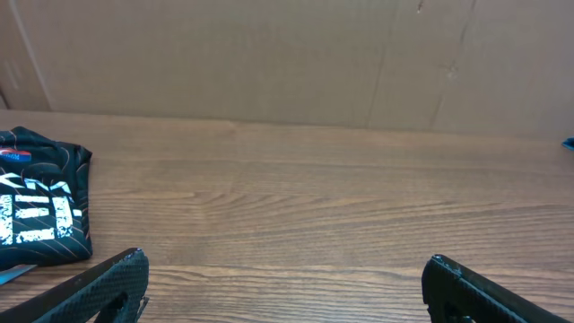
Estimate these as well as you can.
The left/right displacement of the black fabric at pixel (48, 162) relative to the tool tip is 0.28 m to the left.
Only counting the approach direction, the black fabric at pixel (48, 162) is forward of the fingertip plane by 0.23 m.
